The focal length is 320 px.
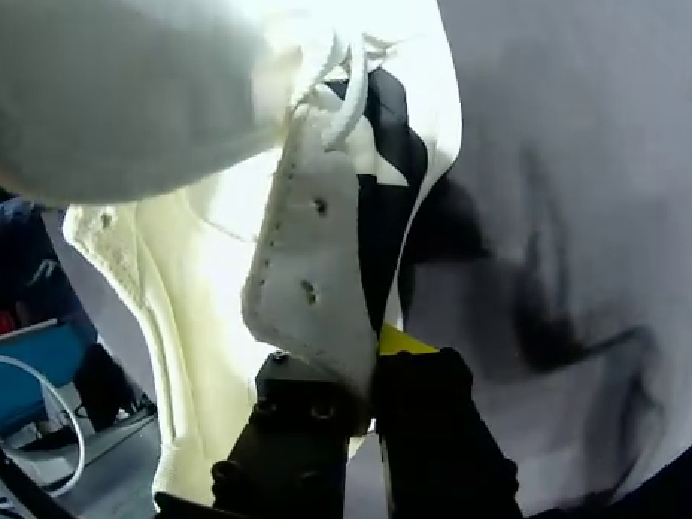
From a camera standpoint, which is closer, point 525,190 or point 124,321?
point 525,190

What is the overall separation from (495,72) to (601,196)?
11.4 centimetres

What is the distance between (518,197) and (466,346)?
0.108 m

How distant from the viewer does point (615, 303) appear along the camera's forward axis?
0.172 m

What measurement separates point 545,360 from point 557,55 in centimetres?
22.1

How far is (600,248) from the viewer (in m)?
0.169

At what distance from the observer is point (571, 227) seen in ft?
0.566

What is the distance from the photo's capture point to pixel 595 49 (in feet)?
0.449

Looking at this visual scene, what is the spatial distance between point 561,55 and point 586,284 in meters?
0.164

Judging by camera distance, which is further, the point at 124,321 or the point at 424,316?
the point at 124,321

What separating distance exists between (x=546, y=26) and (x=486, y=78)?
0.071 m

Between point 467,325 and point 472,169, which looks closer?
point 472,169

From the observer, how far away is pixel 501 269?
191 mm

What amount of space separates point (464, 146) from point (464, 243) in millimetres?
63

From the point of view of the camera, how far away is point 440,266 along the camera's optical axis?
20.1 cm

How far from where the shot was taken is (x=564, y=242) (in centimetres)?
17.6

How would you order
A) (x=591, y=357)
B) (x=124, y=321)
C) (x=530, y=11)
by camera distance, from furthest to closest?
(x=124, y=321) > (x=591, y=357) > (x=530, y=11)

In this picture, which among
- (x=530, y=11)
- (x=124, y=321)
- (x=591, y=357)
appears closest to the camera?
(x=530, y=11)

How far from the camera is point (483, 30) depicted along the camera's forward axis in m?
0.160

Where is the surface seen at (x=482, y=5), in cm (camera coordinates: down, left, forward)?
(-17.6, -9.6, 15.4)

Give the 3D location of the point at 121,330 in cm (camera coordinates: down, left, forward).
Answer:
(9.9, 27.3, 31.1)

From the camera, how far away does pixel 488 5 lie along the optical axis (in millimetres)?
153

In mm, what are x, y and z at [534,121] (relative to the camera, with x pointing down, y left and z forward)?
(-86, -124, 166)
